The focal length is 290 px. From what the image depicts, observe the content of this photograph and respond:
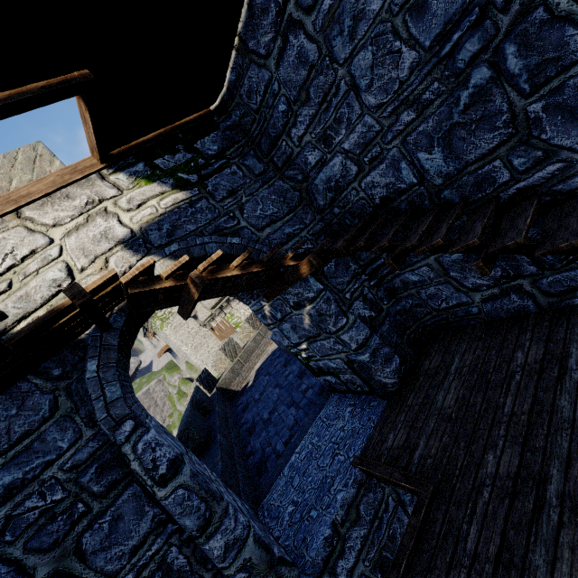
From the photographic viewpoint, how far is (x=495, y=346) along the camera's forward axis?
4.29 m

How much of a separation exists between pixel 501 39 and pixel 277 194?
3476mm

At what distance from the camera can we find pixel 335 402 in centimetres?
644

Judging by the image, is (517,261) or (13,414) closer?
(13,414)

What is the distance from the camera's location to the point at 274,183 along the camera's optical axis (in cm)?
534

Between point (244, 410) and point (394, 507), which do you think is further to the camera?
point (244, 410)

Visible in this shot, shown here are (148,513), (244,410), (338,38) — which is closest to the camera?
(148,513)

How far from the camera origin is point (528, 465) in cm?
282

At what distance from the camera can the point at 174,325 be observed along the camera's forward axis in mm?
37062

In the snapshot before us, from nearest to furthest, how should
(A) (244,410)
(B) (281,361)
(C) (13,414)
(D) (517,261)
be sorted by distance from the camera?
1. (C) (13,414)
2. (D) (517,261)
3. (A) (244,410)
4. (B) (281,361)

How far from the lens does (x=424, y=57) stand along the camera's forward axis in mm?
3139

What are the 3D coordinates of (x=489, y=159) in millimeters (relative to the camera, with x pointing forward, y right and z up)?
(3375, 2347, 1513)

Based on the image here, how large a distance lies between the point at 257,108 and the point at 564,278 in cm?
513

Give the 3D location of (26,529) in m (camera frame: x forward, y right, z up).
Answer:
(2.84, -2.58, -2.37)

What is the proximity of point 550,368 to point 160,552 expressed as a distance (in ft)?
16.2

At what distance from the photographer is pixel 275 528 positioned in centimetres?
477

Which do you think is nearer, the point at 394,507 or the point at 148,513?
the point at 148,513

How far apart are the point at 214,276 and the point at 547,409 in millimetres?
3914

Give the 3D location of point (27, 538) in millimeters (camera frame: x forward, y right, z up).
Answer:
(2818, -2550, -2435)

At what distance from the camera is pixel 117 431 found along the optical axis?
3.30 meters

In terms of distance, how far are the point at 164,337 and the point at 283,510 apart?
38195mm

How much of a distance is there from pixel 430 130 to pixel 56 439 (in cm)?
558

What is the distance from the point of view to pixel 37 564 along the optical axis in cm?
277
